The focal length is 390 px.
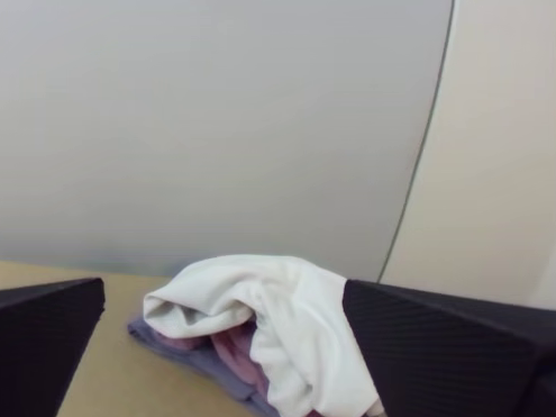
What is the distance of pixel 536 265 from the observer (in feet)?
4.09

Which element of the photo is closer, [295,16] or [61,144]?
[61,144]

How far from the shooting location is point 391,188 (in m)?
0.77

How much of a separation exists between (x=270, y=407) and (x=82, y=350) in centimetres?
32.5

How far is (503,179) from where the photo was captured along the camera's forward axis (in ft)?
3.03

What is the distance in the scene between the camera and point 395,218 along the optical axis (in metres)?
0.81

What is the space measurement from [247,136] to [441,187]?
1.556 feet

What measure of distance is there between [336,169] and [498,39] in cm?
52.8

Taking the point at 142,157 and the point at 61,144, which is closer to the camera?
the point at 61,144

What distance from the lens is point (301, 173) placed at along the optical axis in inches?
26.60

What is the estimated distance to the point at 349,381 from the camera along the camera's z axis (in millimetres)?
304

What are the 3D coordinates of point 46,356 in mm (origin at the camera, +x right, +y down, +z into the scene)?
(-48, 33, 67)

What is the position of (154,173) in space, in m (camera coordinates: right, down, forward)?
(-0.189, -0.053, 0.572)

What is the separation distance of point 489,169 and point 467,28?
35.8cm

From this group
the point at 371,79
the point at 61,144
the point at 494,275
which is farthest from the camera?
the point at 494,275

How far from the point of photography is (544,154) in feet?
3.25

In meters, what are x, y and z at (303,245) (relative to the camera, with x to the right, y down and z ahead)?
(0.050, 0.071, 0.736)

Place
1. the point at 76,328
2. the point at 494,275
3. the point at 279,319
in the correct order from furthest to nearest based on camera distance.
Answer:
the point at 494,275 → the point at 279,319 → the point at 76,328

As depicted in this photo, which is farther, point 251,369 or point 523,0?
point 523,0

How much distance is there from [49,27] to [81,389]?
470 millimetres

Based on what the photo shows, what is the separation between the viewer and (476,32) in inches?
27.68

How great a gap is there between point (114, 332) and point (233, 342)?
158mm

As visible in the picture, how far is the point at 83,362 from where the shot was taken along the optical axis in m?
0.36
